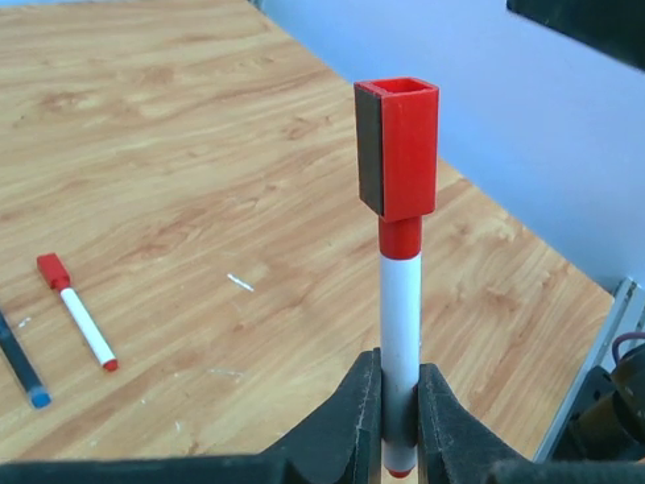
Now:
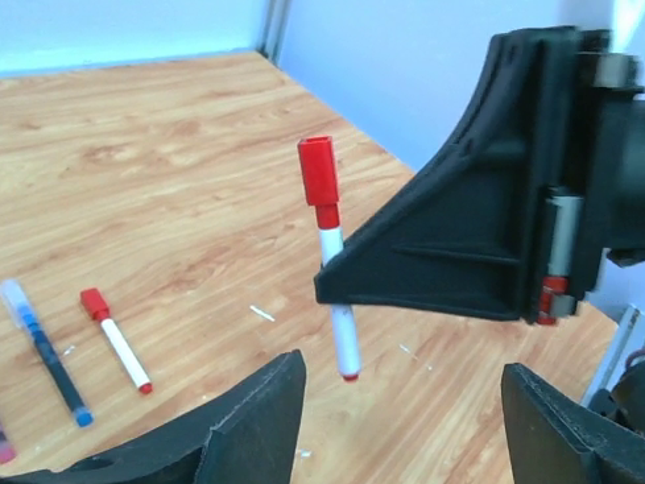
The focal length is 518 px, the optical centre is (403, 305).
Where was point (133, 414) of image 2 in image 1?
[96, 394]
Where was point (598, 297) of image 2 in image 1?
[594, 268]
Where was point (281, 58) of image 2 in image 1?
[265, 0]
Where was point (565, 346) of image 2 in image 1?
[560, 320]
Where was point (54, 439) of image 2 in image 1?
[6, 422]
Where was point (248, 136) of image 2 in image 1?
[227, 86]
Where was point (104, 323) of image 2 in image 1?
[64, 293]
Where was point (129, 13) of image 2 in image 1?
out of view
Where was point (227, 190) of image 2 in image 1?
[203, 146]
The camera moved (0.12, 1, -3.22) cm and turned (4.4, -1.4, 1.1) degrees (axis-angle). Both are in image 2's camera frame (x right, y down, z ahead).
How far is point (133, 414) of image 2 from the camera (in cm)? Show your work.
Match in image 1: (96, 394)
Lens distortion: small
Corrected for the turn = (96, 394) rotated by (-4.4, 1.4, -1.1) degrees = (110, 440)
Shift in y = 440 - 414 = 26 px
Pixels from centre = 440 - 305 = 135 px
Depth = (focal length × move down - pixels from centre × move ahead) / shift = (518 × 1 - 135 × (-3.22)) / 26 = (518 - (-434.7)) / 26 = 952.7 / 26 = 36.6 cm
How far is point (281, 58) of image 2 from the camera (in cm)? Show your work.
Match in image 1: (265, 0)
Lens distortion: small
Corrected for the turn = (265, 0) rotated by (-4.4, 1.4, -1.1) degrees = (279, 55)
Shift in y = 55 - 58 = -3 px, too small to triangulate
Depth by eye ≈ 88.5 cm
